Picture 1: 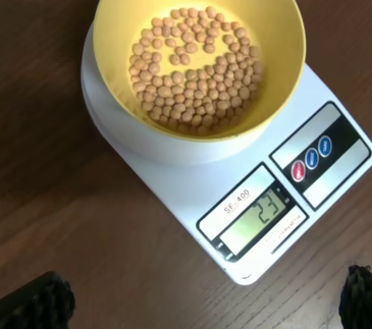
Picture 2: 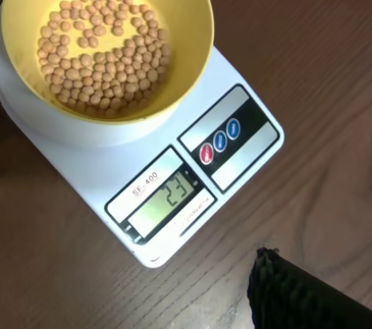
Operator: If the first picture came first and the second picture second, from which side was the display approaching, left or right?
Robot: Right.
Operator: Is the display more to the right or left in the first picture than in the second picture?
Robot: Right.
